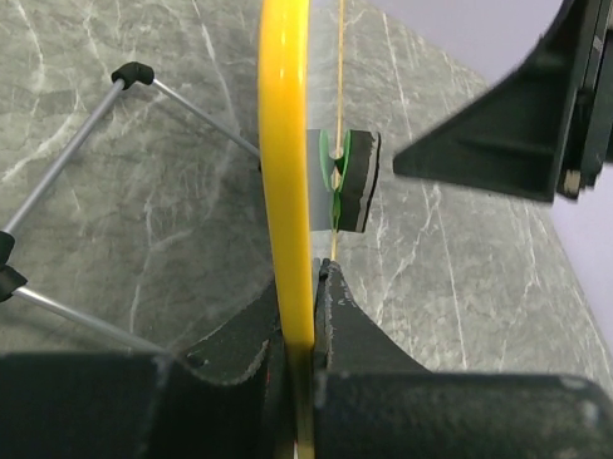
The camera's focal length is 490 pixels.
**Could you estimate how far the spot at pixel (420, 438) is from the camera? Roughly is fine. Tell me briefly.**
0.03 metres, roughly.

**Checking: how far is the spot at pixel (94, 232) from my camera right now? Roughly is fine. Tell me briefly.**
Roughly 0.24 metres from the viewpoint.

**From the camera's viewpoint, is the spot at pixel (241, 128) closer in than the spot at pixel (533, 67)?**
no

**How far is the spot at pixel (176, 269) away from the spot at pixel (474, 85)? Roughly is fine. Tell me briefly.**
approx 0.68 metres

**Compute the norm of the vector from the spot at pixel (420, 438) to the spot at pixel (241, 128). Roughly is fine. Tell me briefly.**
Roughly 0.33 metres in a straight line.

